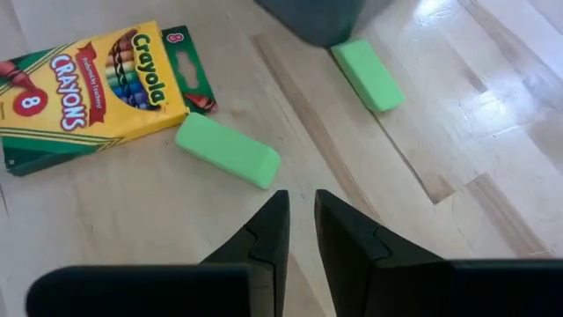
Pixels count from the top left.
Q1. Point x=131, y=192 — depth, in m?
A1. Maybe 0.163 metres.

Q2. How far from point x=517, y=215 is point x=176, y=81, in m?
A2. Around 0.223 metres.

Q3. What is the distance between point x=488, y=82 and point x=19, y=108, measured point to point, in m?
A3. About 0.300 metres, straight-line.

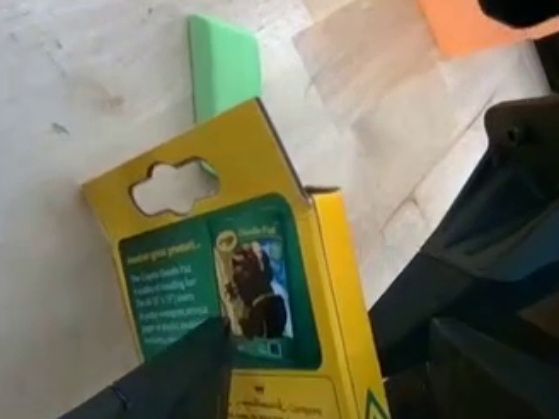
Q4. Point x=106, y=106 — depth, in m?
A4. Maybe 0.153 metres.

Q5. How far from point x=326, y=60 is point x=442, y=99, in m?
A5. Around 0.101 metres.

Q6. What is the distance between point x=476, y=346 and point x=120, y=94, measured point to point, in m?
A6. About 0.116 metres, straight-line.

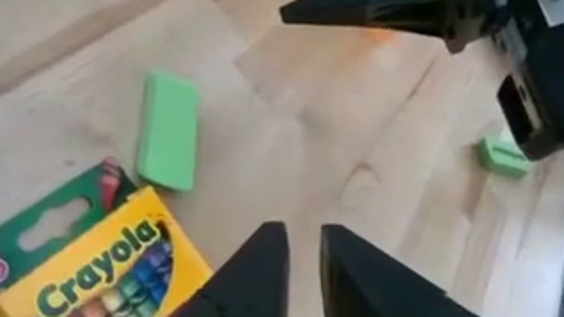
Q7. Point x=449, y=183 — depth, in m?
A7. Maybe 0.380 metres.

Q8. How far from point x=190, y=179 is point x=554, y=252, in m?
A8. Around 0.319 metres.

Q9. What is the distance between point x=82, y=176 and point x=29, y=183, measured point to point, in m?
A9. About 0.020 metres, straight-line.

